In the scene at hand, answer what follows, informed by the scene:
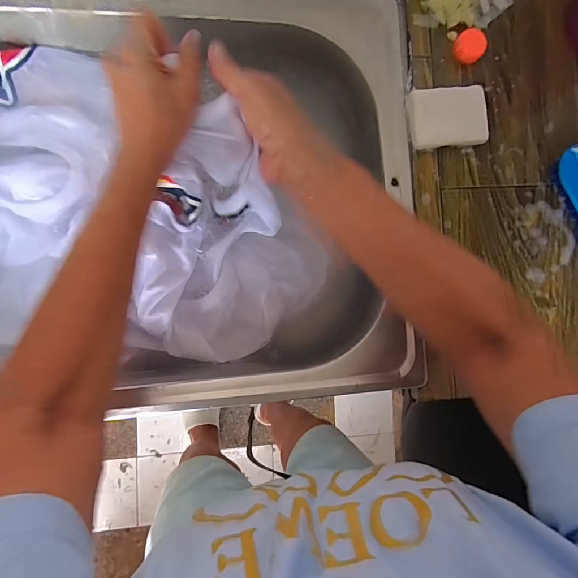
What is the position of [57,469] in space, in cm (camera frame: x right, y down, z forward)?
(-13.1, 10.2, 21.7)

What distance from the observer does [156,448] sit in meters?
1.129

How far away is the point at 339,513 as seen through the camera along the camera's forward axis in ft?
0.718

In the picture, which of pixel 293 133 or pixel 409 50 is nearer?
pixel 293 133

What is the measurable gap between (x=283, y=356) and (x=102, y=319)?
22.2cm

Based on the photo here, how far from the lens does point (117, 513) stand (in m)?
1.052

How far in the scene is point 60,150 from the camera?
396 mm

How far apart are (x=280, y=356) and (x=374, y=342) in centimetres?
11.6

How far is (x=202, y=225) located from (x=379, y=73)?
0.242m

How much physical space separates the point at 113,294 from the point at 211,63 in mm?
206

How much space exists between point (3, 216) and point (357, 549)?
42.9 centimetres

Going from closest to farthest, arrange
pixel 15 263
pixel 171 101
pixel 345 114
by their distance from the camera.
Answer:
pixel 171 101 < pixel 15 263 < pixel 345 114

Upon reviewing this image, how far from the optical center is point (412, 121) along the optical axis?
0.390 metres

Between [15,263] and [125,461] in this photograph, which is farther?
[125,461]

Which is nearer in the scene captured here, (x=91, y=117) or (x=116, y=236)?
(x=116, y=236)

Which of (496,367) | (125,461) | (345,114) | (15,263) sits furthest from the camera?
(125,461)

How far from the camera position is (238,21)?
1.266 ft

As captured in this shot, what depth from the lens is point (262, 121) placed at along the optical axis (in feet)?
1.021

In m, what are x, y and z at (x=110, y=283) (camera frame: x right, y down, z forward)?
(-0.131, -0.004, 0.280)

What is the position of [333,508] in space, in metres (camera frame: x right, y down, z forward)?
(0.026, 0.127, 0.222)

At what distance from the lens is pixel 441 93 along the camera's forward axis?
1.271 feet

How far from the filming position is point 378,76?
0.396 metres

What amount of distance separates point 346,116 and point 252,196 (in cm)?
16.2
